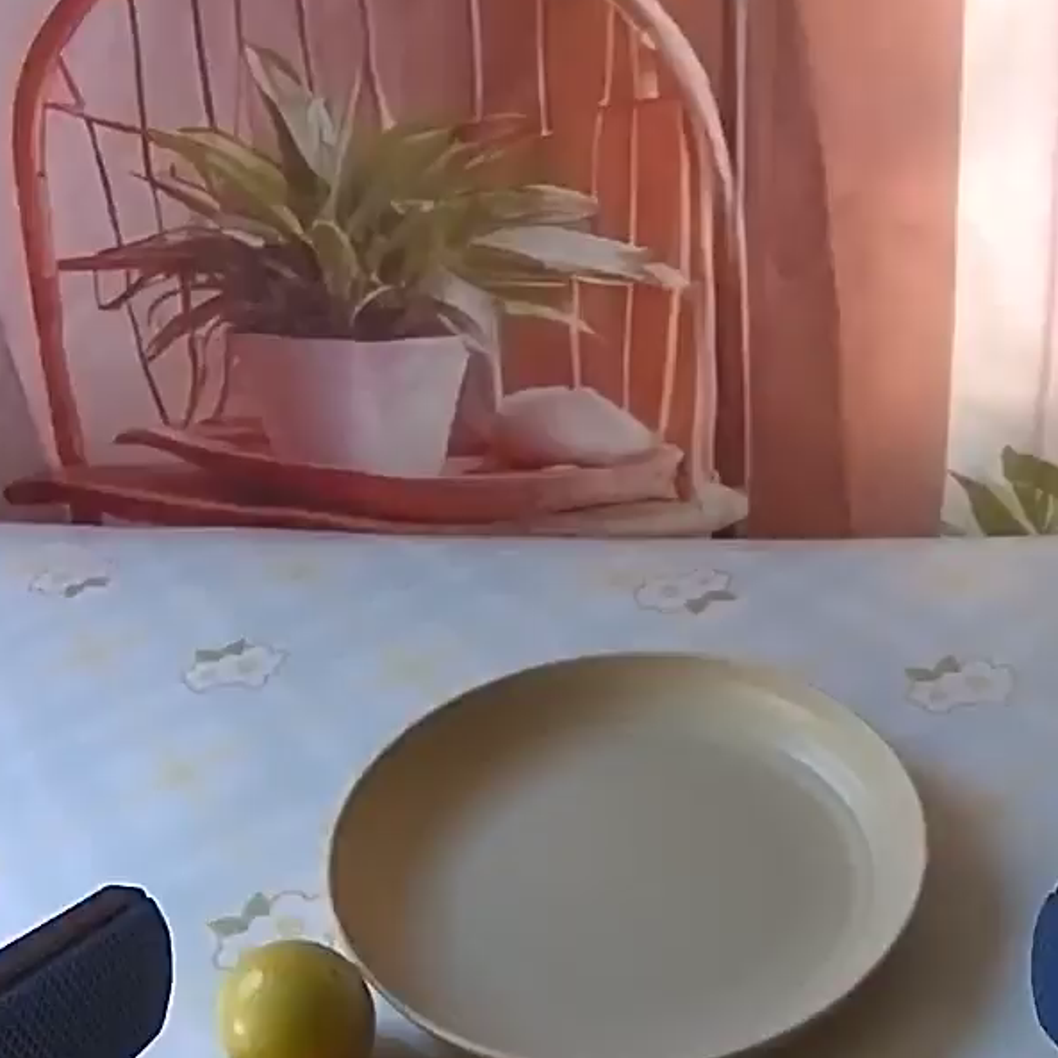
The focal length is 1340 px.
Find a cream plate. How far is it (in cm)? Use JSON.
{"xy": [607, 860], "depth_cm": 45.9}
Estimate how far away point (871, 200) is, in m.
0.64
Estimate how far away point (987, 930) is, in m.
0.42
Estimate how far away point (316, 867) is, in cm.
47.1
